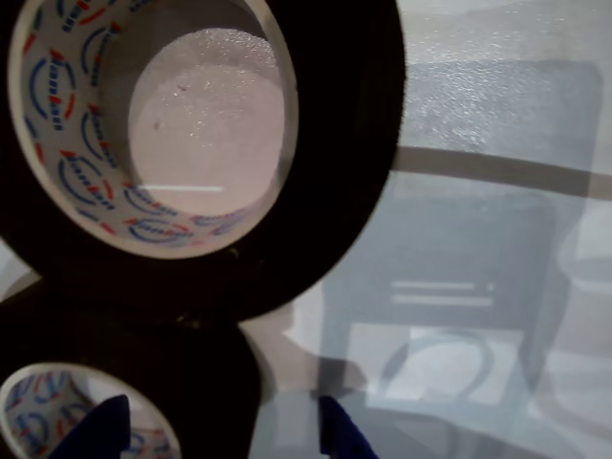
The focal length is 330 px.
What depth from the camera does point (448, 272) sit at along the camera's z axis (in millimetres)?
93

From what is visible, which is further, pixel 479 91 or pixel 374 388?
pixel 374 388

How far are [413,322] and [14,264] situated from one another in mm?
133

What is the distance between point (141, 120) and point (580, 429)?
0.17 meters

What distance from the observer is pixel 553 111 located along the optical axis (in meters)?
0.07

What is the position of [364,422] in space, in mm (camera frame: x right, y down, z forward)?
(22, 67, 119)

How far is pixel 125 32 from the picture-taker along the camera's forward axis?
7.8cm

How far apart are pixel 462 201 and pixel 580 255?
3.5cm

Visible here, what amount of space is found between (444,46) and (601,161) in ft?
0.15

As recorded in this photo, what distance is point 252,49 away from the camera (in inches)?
3.01

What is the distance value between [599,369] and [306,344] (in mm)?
91

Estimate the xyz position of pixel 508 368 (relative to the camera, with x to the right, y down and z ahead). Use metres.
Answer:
(0.063, 0.042, 0.103)

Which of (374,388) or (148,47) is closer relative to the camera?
(148,47)

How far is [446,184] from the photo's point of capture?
0.275 ft

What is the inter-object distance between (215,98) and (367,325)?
0.254 ft

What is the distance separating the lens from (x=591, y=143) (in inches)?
2.98

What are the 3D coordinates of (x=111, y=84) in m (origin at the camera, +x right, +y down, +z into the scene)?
(-0.049, -0.038, 0.084)

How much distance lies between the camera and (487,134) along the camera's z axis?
0.257 feet

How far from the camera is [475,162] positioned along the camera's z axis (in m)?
0.08

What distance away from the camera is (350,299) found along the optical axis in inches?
3.95
